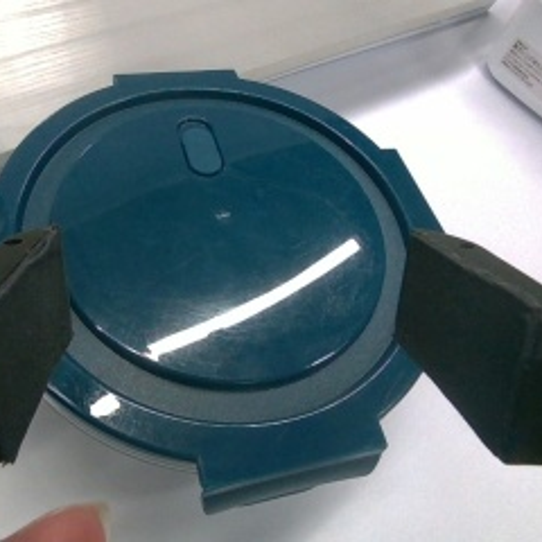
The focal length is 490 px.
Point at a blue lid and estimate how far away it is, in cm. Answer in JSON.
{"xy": [235, 211], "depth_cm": 16.4}
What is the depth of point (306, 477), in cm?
12.6
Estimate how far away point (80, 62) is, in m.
0.27
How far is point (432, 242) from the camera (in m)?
0.10
